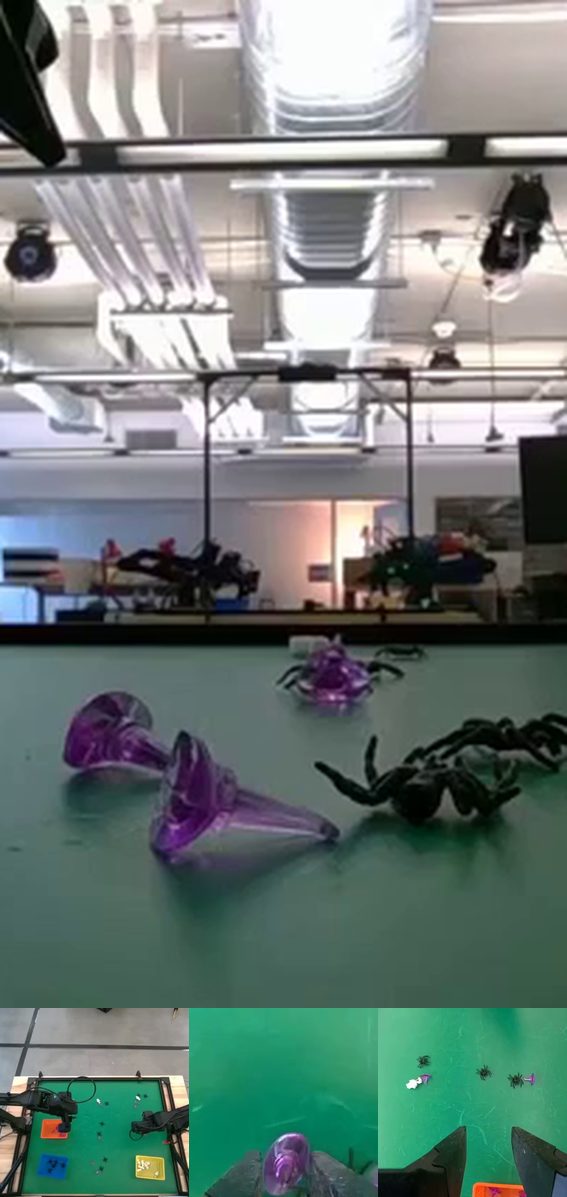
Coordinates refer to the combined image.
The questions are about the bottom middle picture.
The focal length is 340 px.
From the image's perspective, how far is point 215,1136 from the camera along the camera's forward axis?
0.13 meters

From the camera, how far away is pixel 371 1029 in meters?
0.12

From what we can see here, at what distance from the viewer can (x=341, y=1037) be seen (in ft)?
0.40

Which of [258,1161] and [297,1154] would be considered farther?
[297,1154]

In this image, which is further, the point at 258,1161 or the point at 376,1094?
the point at 376,1094

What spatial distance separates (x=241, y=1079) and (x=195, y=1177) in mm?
41

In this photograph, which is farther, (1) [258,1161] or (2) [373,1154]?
(2) [373,1154]

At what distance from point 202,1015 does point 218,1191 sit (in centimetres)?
7.0

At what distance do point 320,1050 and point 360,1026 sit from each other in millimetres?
16

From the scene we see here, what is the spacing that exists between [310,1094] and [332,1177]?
45mm

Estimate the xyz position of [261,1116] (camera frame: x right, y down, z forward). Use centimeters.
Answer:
(-0.8, 0.5, 12.5)

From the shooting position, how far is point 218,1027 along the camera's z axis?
0.12 metres

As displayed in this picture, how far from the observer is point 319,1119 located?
0.409ft

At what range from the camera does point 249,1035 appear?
12.2 cm

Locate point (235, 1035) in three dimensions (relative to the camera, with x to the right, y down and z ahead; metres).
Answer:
(-0.017, -0.024, 0.122)

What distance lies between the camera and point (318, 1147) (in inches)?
4.96

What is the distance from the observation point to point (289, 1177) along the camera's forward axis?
0.408 feet

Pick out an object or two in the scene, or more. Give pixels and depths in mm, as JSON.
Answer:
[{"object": "small purple trinket", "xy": [284, 1161], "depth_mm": 124}]
